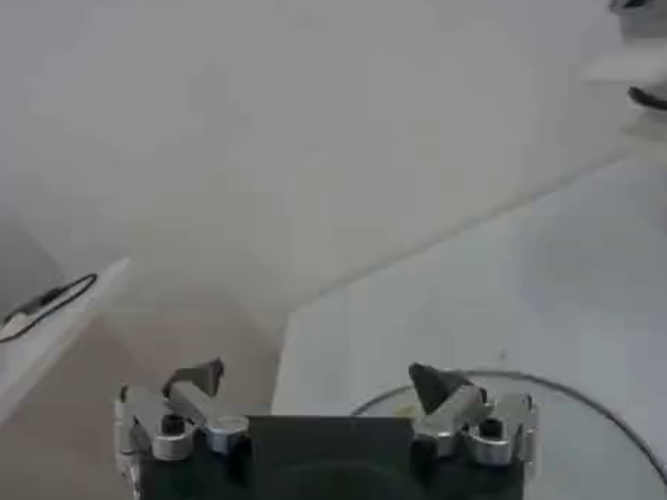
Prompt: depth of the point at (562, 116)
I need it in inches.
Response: From where the picture was taken, the point at (562, 116) is about 25.0 inches away.

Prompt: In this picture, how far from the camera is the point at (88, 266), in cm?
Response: The estimated depth of the point at (88, 266) from the camera is 74.3 centimetres.

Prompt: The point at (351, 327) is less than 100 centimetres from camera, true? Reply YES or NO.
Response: YES.

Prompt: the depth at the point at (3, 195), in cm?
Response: The camera is separated from the point at (3, 195) by 69.7 centimetres.

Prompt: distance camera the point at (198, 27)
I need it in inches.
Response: The z-distance from the camera to the point at (198, 27) is 23.6 inches.

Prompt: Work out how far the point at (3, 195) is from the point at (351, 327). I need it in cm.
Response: The straight-line distance between the point at (3, 195) and the point at (351, 327) is 56.2 centimetres.

